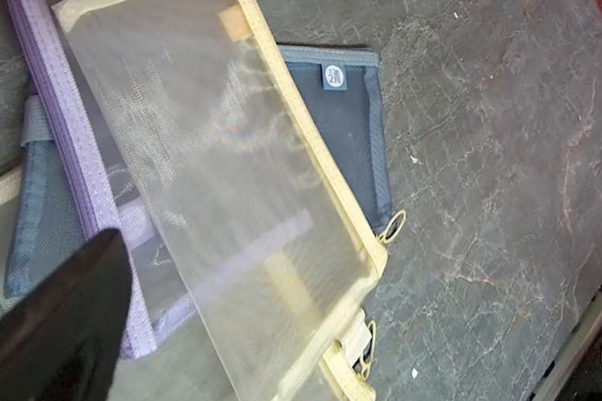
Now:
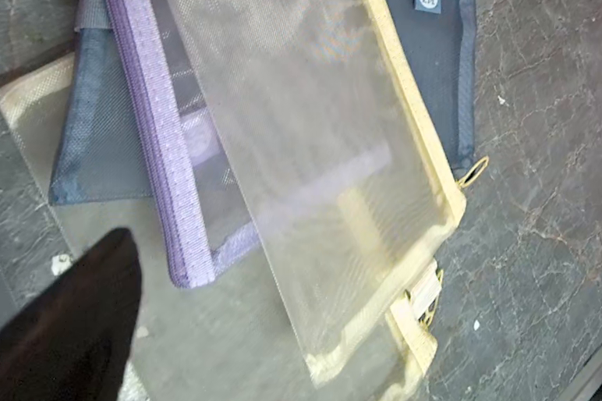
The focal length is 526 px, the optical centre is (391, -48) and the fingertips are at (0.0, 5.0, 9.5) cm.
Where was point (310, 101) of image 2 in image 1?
[234, 180]
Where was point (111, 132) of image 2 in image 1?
[56, 231]
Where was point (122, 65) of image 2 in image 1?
[63, 168]
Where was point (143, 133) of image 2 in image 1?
[85, 223]
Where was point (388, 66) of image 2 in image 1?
[303, 141]
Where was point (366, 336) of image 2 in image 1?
[301, 386]
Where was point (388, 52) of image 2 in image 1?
[302, 129]
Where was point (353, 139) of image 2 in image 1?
[276, 209]
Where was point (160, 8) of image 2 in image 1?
[94, 117]
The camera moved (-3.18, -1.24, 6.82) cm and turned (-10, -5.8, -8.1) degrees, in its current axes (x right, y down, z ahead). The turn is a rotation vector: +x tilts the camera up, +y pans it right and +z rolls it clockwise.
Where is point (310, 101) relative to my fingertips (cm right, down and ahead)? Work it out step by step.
Match in image 1: (234, 180)
Lens distortion: small, but non-square pixels can throw off triangulation
Depth ≈ 26.8 cm
Right of the camera ≈ -4.2 cm
Down from the camera ≈ 7.1 cm
From the fingertips = (right, down, depth) - fingertips = (-4.2, 7.1, 26.8) - (0.0, 5.0, 9.5) = (-4.2, 2.1, 17.3) cm
Between the fingers? no
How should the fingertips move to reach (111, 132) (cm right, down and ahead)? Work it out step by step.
Match in image 1: (56, 231)
Lens distortion: small, but non-square pixels can throw off triangulation
Depth ≈ 20.7 cm
Right of the camera ≈ -11.0 cm
Down from the camera ≈ 6.6 cm
From the fingertips = (right, down, depth) - fingertips = (-11.0, 6.6, 20.7) - (0.0, 5.0, 9.5) = (-11.0, 1.6, 11.2) cm
Between the fingers? no
